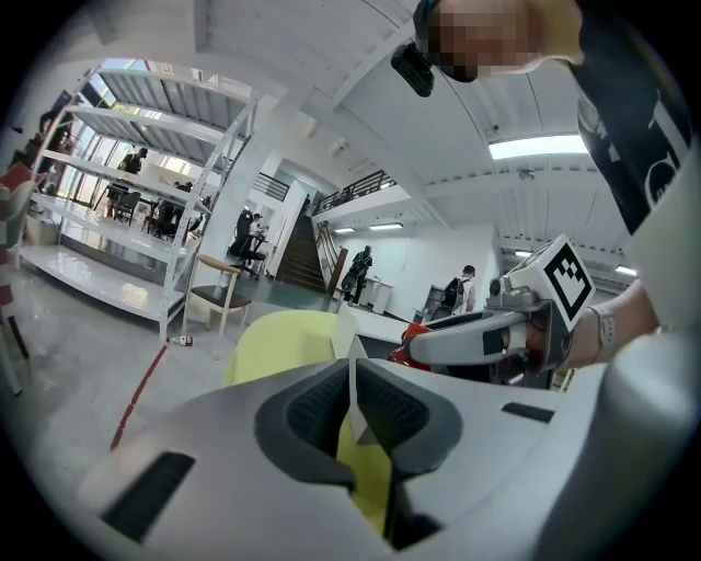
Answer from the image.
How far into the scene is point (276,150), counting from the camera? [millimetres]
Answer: 5218 millimetres.
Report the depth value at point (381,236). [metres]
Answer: 4.703 metres.
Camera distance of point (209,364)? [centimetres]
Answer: 84.7 centimetres.
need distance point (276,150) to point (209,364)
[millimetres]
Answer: 7407 millimetres.
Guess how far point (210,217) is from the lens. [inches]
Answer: 44.6 inches.
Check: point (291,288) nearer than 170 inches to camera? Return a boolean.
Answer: True
